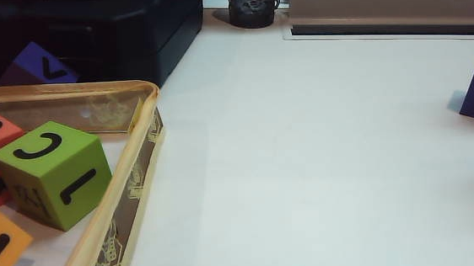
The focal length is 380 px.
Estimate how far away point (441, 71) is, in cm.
48.8
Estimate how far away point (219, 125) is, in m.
0.39
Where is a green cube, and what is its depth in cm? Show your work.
Position in the image: (55, 172)
Endpoints: (14, 200), (102, 150)
Size in the image = sqrt((102 - 14)^2 + (200 - 150)^2) = 101 px
Real size ≈ 7.1 cm
Depth = focal length * real size / size in the image = 380 * 7.1 / 101 = 26.7 cm
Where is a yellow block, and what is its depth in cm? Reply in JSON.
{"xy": [4, 241], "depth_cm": 22.3}
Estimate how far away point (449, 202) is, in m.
0.30
